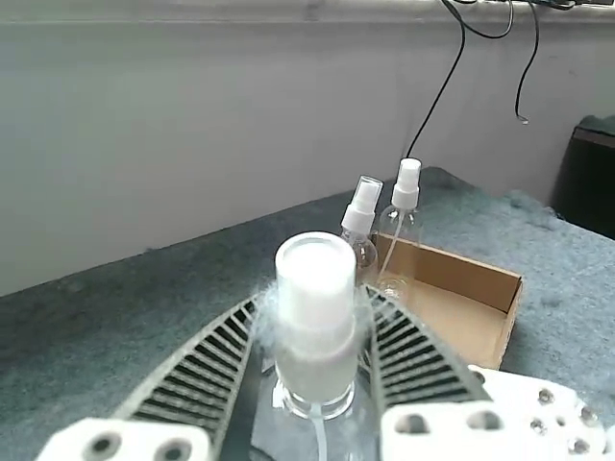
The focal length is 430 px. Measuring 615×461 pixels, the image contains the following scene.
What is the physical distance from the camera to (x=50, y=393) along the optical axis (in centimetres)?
32.9

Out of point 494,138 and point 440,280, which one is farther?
point 494,138

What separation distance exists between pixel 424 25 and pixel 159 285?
492 millimetres

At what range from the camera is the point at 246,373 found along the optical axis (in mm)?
98

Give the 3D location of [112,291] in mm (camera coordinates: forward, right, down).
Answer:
(437, -196, 61)

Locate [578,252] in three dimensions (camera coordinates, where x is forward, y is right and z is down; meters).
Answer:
(0.533, 0.331, 0.026)

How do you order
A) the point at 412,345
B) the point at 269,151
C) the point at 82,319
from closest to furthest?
the point at 412,345 → the point at 82,319 → the point at 269,151

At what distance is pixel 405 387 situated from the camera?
90 mm

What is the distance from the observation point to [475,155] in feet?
2.731

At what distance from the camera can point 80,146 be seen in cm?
41.1

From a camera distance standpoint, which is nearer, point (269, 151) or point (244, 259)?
point (244, 259)

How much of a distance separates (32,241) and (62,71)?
0.164 m

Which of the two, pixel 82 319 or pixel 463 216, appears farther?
pixel 463 216

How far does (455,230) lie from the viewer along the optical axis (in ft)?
1.864

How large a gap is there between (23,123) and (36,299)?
16.7 centimetres

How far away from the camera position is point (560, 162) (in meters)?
1.083

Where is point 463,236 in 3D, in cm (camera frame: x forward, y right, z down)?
(55.7, 20.0, 0.8)

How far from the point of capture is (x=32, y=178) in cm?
39.8

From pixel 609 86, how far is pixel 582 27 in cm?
28.7

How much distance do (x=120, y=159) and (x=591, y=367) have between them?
47.6 cm

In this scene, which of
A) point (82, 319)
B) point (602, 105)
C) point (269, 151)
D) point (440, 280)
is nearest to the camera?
point (82, 319)

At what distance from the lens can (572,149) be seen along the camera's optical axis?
1.078 m

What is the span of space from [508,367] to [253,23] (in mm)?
414
